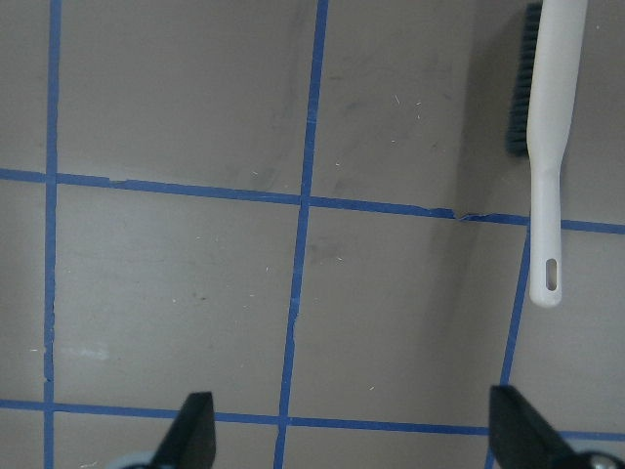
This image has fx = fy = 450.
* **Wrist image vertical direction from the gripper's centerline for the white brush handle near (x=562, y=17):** up
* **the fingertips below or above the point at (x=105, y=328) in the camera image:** below
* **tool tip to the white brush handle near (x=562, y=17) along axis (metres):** 0.246
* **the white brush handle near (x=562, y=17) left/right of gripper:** right
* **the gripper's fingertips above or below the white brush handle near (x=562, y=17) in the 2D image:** below
